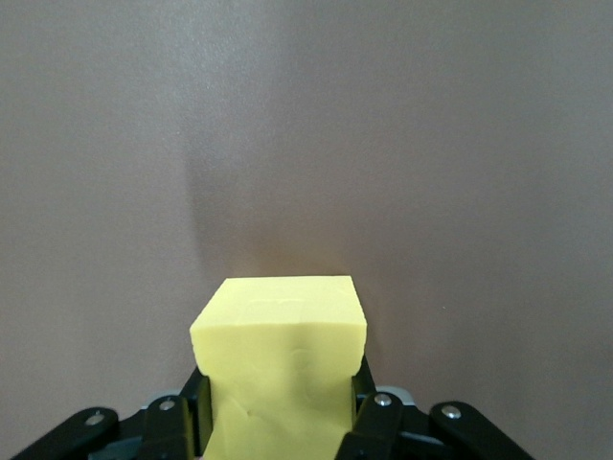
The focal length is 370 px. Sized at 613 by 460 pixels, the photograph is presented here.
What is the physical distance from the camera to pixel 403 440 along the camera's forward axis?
10.2 cm

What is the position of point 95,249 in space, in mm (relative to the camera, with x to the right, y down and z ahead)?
(-106, 9, 183)

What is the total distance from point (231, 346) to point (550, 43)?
195 millimetres

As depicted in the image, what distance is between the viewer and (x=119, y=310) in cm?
18.7

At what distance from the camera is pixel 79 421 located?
0.104 meters

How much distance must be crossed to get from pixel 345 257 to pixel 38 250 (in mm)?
153

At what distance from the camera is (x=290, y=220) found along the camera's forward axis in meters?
0.183

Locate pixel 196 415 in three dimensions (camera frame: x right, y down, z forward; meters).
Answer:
(-0.036, 0.060, 0.120)

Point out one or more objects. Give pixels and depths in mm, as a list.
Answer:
- yellow cube [280,369]: 127 mm

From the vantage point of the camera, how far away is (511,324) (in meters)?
0.193

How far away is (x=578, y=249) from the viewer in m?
0.188

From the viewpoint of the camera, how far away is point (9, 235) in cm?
18.1

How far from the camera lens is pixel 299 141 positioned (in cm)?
17.8

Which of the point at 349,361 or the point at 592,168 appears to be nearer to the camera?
the point at 349,361

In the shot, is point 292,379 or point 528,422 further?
point 528,422

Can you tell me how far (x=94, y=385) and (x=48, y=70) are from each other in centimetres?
15.8

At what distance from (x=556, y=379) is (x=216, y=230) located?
0.647 feet

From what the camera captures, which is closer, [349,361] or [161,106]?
[349,361]
